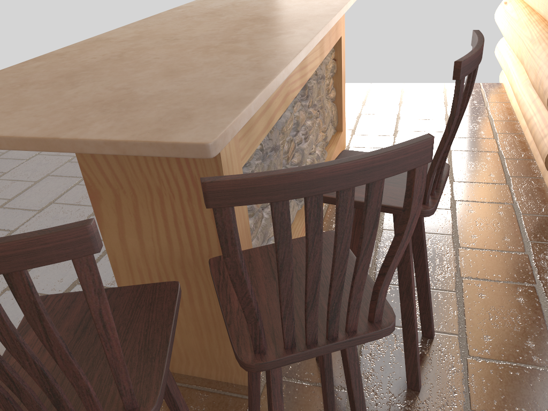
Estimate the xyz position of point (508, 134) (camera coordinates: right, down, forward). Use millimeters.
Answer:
(1980, -598, 4005)

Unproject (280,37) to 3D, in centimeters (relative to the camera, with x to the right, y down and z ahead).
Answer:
(3, -71, 201)

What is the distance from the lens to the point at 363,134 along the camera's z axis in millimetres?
4279

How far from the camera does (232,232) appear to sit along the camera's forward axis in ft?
2.58

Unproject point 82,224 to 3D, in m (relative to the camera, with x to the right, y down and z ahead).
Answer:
(-0.27, 0.03, 0.66)

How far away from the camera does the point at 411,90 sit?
5.25m

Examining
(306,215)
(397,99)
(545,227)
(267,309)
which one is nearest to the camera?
(306,215)

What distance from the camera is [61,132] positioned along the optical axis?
1.19 meters

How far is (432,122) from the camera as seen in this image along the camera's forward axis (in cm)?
438

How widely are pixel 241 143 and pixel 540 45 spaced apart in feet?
8.93

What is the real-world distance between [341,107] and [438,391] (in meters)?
2.38

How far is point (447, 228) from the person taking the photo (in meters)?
2.89

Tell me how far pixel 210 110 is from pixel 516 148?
3.28m

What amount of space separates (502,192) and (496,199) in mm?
112

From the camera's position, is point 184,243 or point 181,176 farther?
point 184,243

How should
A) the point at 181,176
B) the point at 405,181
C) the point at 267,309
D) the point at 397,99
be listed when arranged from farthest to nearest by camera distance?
1. the point at 397,99
2. the point at 405,181
3. the point at 181,176
4. the point at 267,309

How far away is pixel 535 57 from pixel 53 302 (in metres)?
3.35

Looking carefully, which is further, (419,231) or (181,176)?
(419,231)

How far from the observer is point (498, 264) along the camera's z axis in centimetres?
256

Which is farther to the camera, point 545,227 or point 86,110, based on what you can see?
point 545,227

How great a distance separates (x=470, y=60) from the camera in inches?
49.3

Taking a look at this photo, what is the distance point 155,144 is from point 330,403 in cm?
118

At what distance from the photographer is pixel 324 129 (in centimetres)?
336
